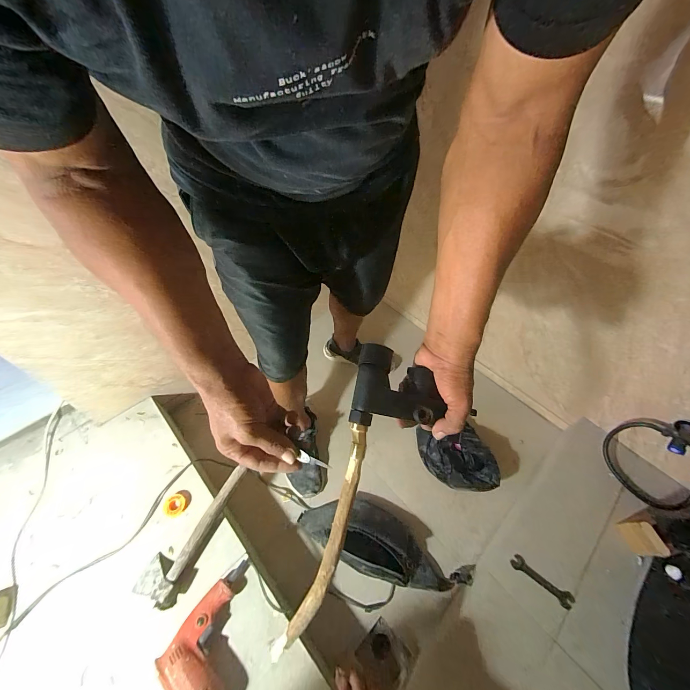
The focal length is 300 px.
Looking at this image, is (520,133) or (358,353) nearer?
(520,133)

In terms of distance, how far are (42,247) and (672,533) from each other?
1.597 metres

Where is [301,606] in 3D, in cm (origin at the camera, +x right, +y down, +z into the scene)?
(-5.0, 30.1, 34.6)

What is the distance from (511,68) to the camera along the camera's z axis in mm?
220

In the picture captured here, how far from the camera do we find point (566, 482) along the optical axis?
92.9 cm

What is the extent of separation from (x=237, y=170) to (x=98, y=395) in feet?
2.696

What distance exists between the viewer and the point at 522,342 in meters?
1.024

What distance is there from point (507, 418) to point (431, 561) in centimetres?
56.4

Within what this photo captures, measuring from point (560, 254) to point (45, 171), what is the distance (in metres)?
1.003

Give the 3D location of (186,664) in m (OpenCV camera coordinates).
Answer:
(-0.302, 0.609, 0.573)

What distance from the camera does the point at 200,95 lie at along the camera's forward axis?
7.76 inches

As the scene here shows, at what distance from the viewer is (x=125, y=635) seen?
0.633 m

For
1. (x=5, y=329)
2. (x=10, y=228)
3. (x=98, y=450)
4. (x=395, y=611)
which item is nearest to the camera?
(x=10, y=228)

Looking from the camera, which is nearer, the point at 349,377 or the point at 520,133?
the point at 520,133

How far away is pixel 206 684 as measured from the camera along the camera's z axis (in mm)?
562

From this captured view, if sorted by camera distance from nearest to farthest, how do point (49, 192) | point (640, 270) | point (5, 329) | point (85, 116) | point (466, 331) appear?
1. point (85, 116)
2. point (49, 192)
3. point (466, 331)
4. point (5, 329)
5. point (640, 270)

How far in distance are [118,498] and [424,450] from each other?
89.2cm

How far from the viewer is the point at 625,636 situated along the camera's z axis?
682 mm

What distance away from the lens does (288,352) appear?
632 mm

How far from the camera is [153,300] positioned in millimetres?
307

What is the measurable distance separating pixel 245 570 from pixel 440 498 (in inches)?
23.31

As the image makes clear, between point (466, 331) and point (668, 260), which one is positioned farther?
point (668, 260)

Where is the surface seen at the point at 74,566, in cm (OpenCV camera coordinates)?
(-63.0, 51.6, 70.1)
